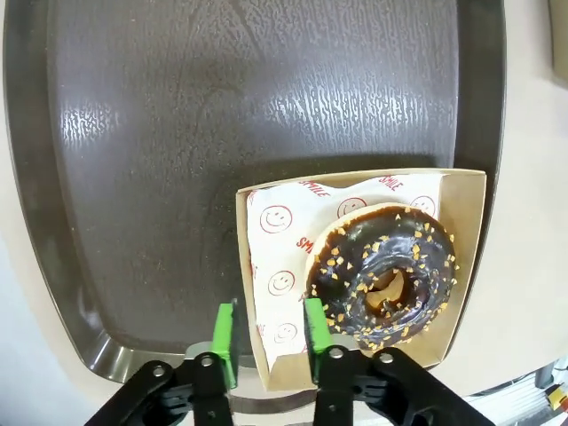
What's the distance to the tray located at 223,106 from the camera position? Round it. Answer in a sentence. The depth is 6in.
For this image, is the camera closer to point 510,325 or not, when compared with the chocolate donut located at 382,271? no
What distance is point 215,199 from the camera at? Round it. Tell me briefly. About 7in from the camera.
